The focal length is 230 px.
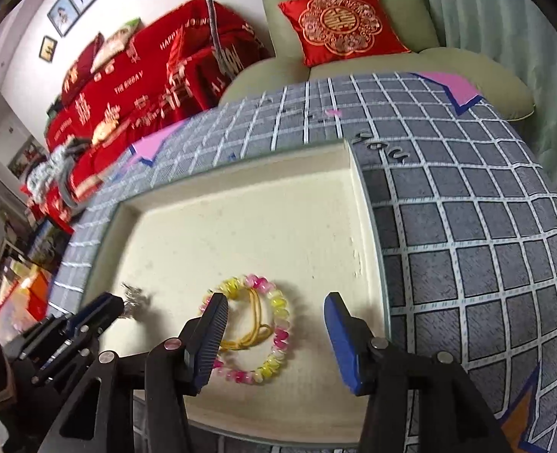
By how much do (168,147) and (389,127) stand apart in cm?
35.8

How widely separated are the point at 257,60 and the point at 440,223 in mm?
1316

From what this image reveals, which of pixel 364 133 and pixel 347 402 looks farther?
pixel 364 133

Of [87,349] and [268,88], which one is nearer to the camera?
[87,349]

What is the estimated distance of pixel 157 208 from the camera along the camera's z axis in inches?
10.52

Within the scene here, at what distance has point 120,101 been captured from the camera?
1256 millimetres

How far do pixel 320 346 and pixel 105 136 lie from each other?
1.80 meters

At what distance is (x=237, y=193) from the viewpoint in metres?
0.23

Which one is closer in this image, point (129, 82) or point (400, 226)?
point (400, 226)

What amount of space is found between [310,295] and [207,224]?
0.12 meters

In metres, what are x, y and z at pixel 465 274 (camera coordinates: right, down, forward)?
(0.131, 0.031, 0.122)

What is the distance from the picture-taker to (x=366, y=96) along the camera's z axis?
277 mm

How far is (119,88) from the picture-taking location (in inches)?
46.99

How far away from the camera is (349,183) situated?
0.20m

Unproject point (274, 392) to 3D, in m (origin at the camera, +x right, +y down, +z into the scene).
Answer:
(-0.002, 0.103, 0.120)

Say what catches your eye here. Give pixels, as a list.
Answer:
- bead bracelet (258, 330)

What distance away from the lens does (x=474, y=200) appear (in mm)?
149

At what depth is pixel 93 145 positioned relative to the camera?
4.196ft
